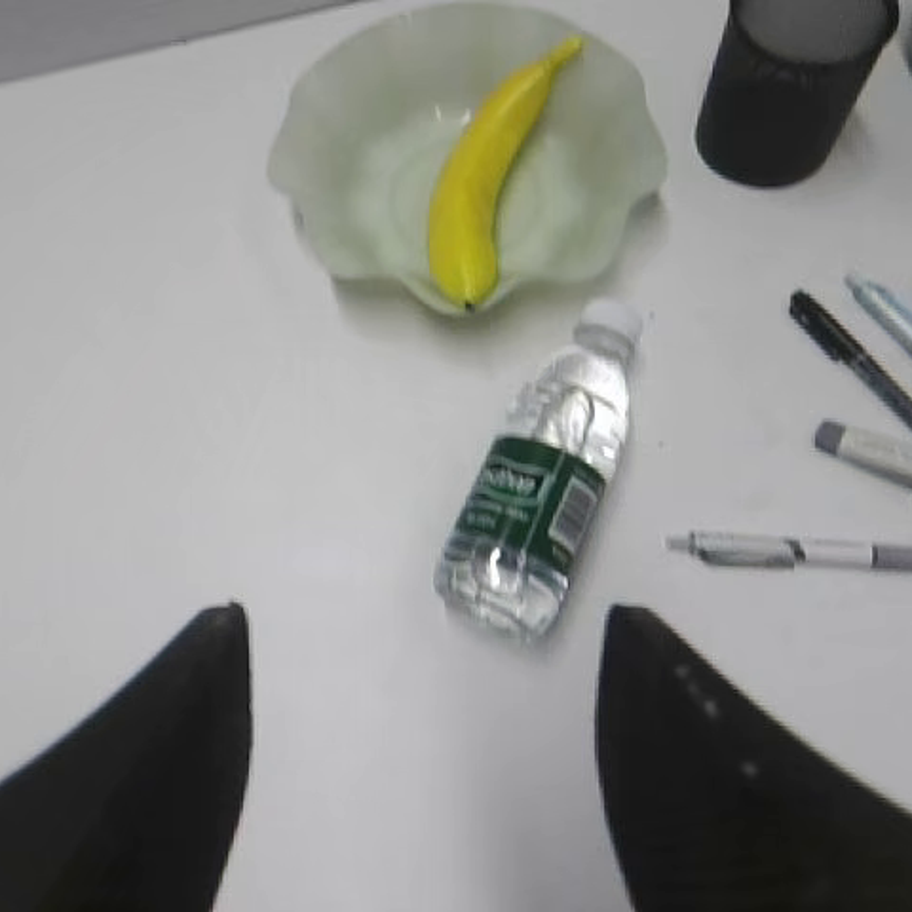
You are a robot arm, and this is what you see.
Taking image rows numbered from the top, is the row of the bottle at pixel 519,532 minus the row of the banana negative or positive?
Positive.
If this picture were projected onto a screen, which side would the white-and-grey click pen at pixel 722,550 be on for the audience in front: right or left?
Right.
Scanning the image right to left, which of the banana or the black pen at pixel 806,312 would the arm reach last?
The banana.
Rotating the picture 90 degrees counterclockwise, which would sit farther left, the banana or the white-and-grey click pen at pixel 722,550?
The banana.
In a mirrored, selfie-style preview of this shot, which way from the white-and-grey click pen at pixel 722,550 is the banana: right or left?
Right.
To make the black pen at pixel 806,312's bounding box enclose the bottle at pixel 519,532 as well, do you extend it on the left or right side?
Left.
